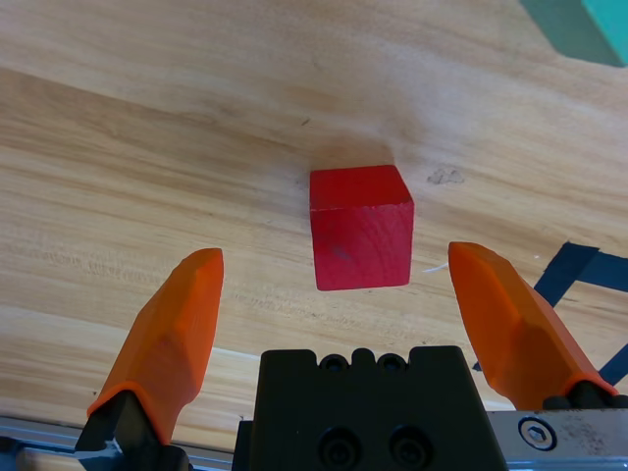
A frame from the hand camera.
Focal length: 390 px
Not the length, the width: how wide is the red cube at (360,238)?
40 mm.

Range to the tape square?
216 mm.

